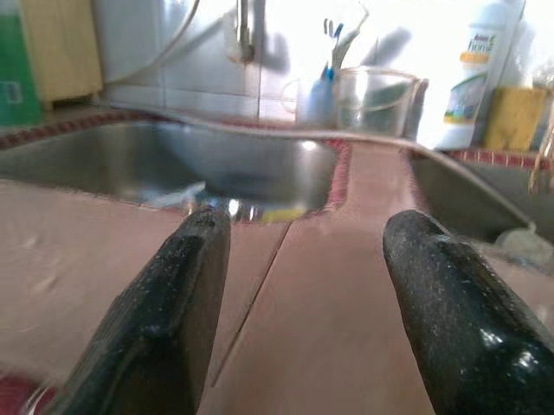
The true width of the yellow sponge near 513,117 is 0.068 m.
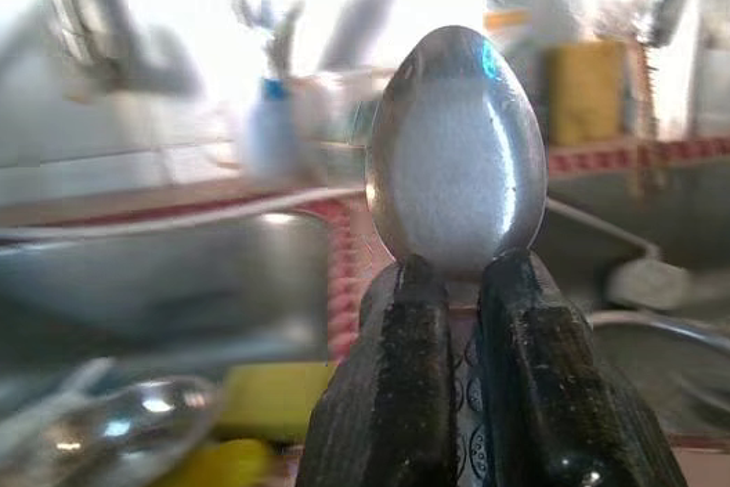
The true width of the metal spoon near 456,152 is 0.035 m.
